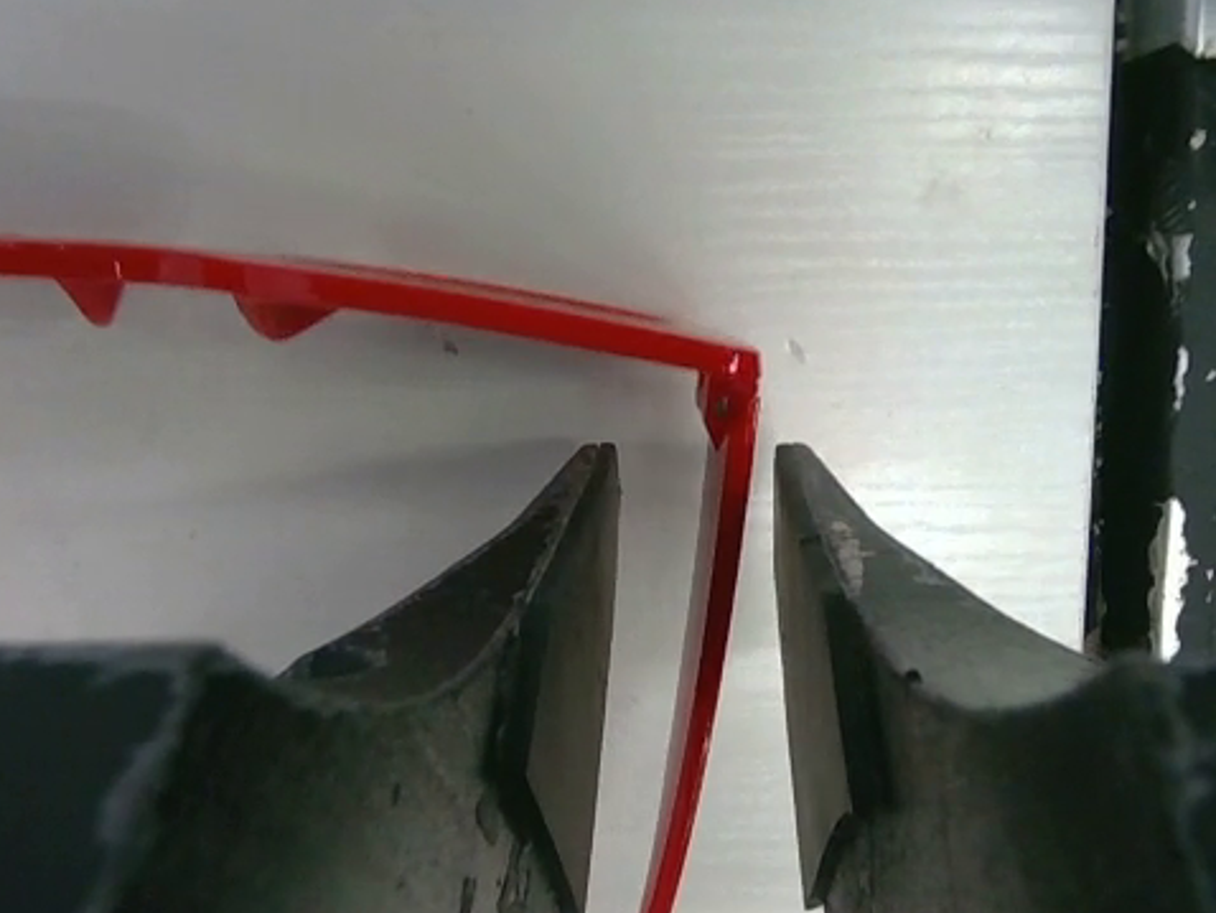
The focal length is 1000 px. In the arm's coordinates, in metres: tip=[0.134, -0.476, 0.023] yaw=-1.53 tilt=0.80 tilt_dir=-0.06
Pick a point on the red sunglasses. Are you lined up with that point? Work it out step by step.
Red sunglasses: pixel (387, 291)
Where the gripper would land, going straight down: (686, 451)
Error right in the picture ≈ -0.042 m
Error up in the picture ≈ 0.027 m
Picture right, in the arm's axes = (cos(yaw), sin(yaw)) = (cos(-1.53), sin(-1.53)) = (0.041, -0.999)
Picture up, in the arm's axes = (-sin(yaw), cos(yaw)) = (0.999, 0.041)
Move = error right × picture right + error up × picture up = -0.042 × (0.041, -0.999) + 0.027 × (0.999, 0.041) = (0.025, 0.043) m
New position = tip + move = (0.134, -0.476) + (0.025, 0.043) = (0.159, -0.433) m
Distance to move = √(0.025² + 0.043²) = 0.050 m
Lined up (within 0.02 m)? 0.050 ≥ 0.02, so no
